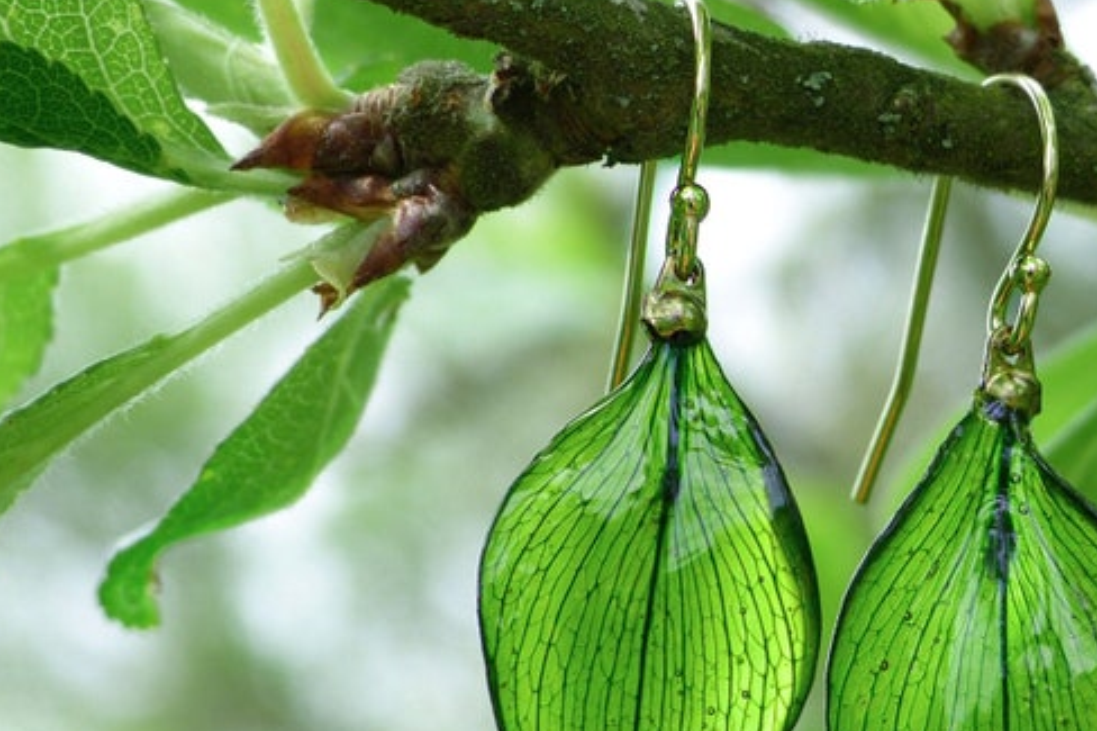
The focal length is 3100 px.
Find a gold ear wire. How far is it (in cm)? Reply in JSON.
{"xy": [1005, 300], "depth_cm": 15.5}
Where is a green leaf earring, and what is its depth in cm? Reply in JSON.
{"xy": [996, 669], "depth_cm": 14.6}
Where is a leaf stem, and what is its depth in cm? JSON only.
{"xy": [113, 228], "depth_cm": 15.7}
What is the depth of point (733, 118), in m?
0.149
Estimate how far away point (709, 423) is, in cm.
14.6
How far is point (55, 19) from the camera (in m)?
0.146
